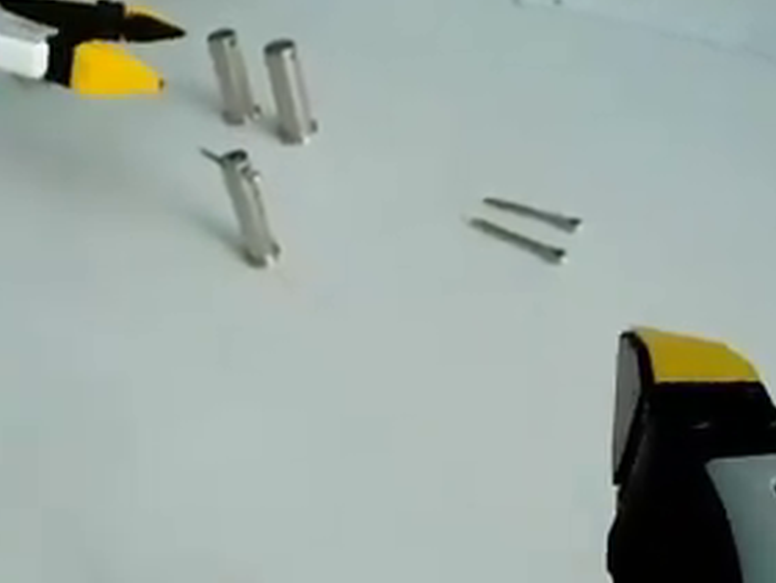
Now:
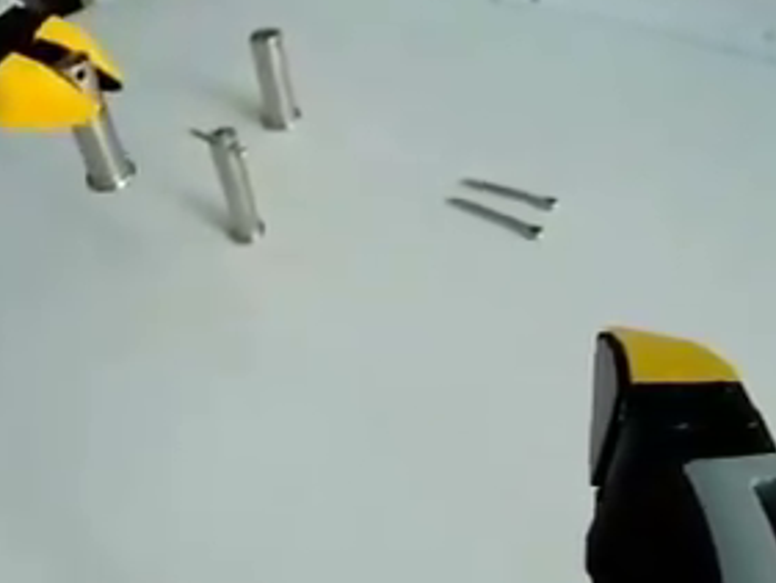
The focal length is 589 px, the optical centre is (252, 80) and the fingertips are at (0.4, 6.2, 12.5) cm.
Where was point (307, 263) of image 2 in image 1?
[324, 288]
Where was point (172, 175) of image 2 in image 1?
[183, 194]
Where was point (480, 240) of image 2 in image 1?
[501, 264]
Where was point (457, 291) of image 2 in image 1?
[476, 319]
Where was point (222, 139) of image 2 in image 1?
[233, 163]
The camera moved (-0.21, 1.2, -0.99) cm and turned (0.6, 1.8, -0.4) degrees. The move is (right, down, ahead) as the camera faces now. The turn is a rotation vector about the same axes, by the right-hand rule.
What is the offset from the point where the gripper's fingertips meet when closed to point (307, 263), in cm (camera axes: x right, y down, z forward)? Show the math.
Same point in image 1: (324, 288)
Lens distortion: too large to triangulate
Depth ≈ 27.1 cm
Right of the camera ≈ 2.7 cm
Down from the camera ≈ 8.8 cm
From the fingertips = (right, down, depth) - fingertips = (2.7, 8.8, 27.1) - (0.4, 6.2, 12.5) = (2.3, 2.6, 14.6) cm
Would closing now pinch that exact spot? no
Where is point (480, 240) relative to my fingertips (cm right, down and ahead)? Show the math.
Same point in image 1: (501, 264)
Lens distortion: too large to triangulate
Depth ≈ 25.8 cm
Right of the camera ≈ 10.9 cm
Down from the camera ≈ 7.6 cm
From the fingertips = (right, down, depth) - fingertips = (10.9, 7.6, 25.8) - (0.4, 6.2, 12.5) = (10.5, 1.4, 13.3) cm
Would closing now pinch that exact spot? no
